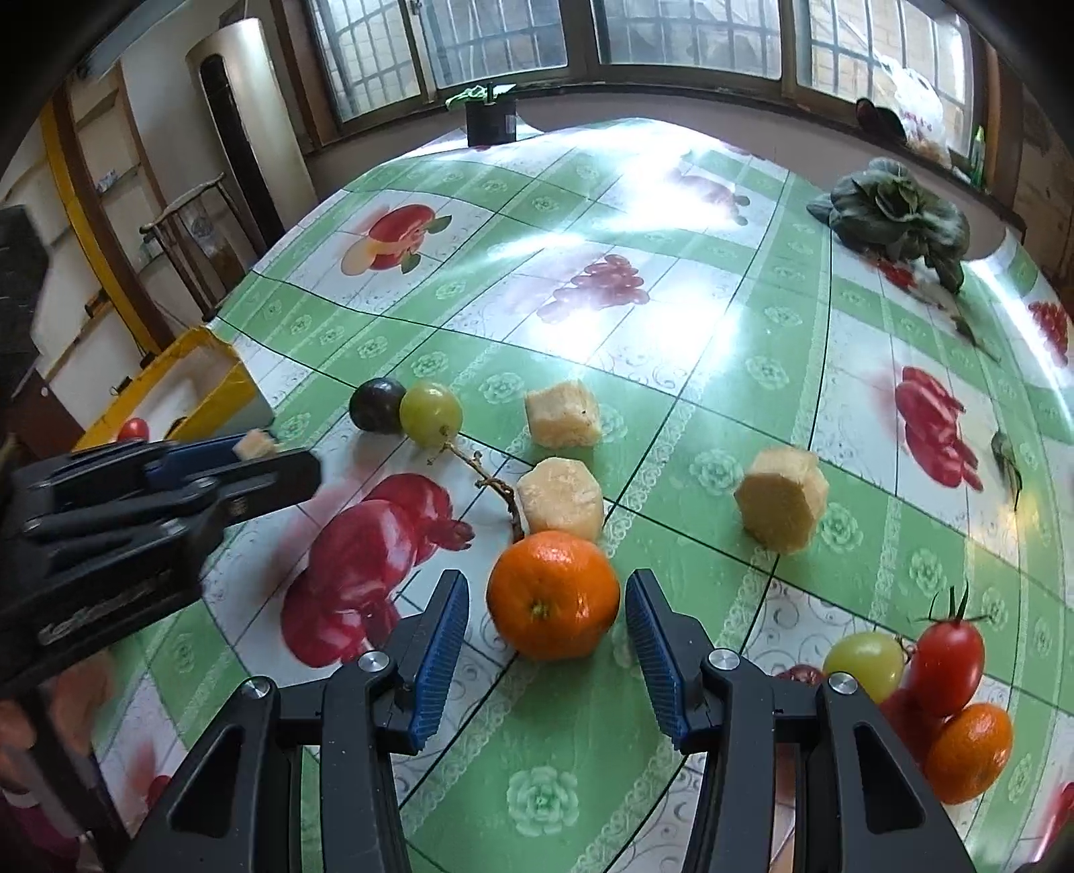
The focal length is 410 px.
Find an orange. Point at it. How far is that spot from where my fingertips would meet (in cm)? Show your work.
Where the fingertips would meet: pixel (543, 591), depth ~ 12.9 cm
Orange: pixel (554, 586), depth ~ 10.0 cm
Ahead = object depth - fingertip depth = 10.0 - 12.9 = -2.9 cm
Right of the fingertips ~ 0.2 cm
Down from the fingertips ~ -1.0 cm
Straight-line distance = sqrt(ahead**2 + right**2 + down**2) = sqrt((-2.9)**2 + 0.2**2 + (-1.0)**2) = 3.1 cm
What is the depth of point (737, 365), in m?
0.18
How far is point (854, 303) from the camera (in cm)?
20.3
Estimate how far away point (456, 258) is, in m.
0.28
